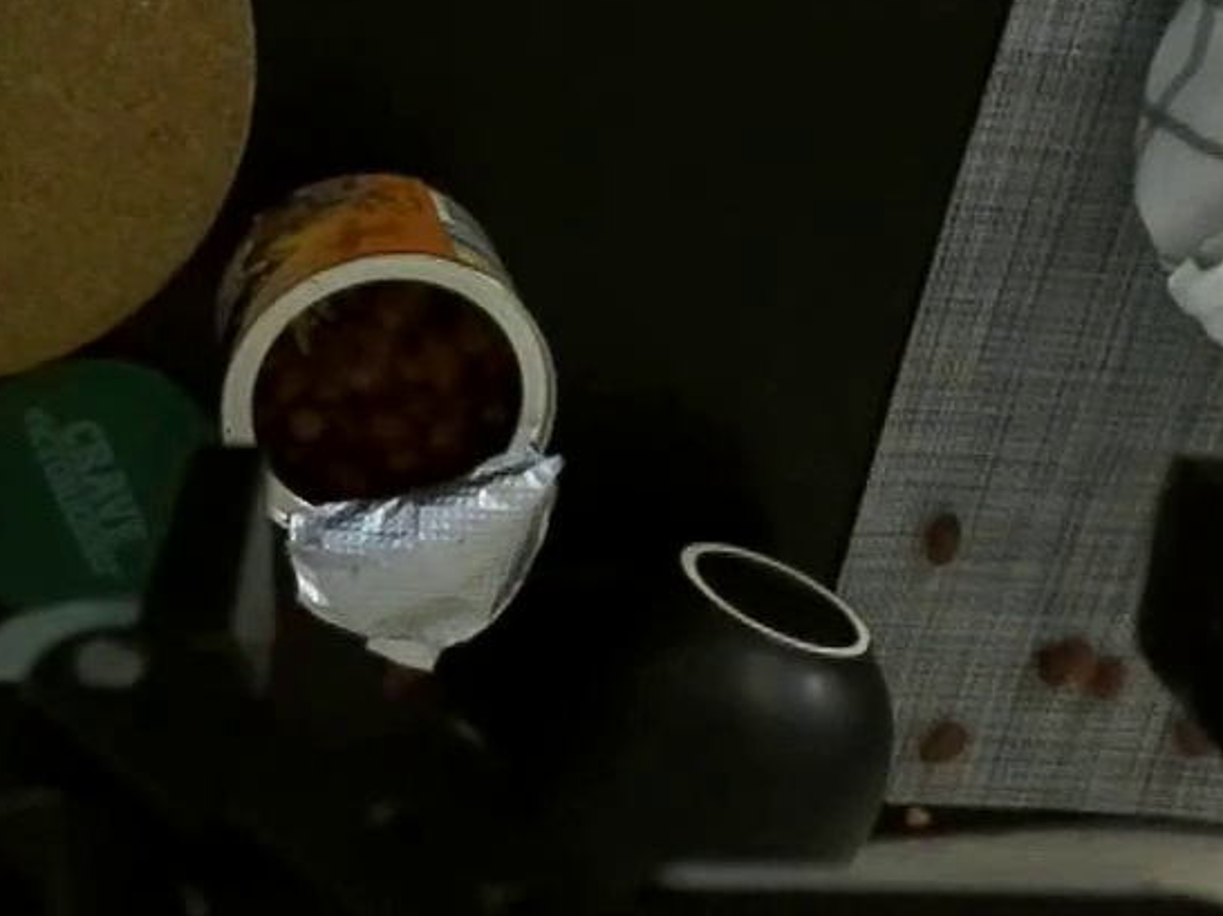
The foil lid: how long in centimetres? Round it.
From one end to the other, the foil lid is roughly 6 cm.
Tell me how far into the scene the foil lid sits, measured from the camera. Use centimetres. Round it.
The foil lid has a depth from the camera of 42 cm.
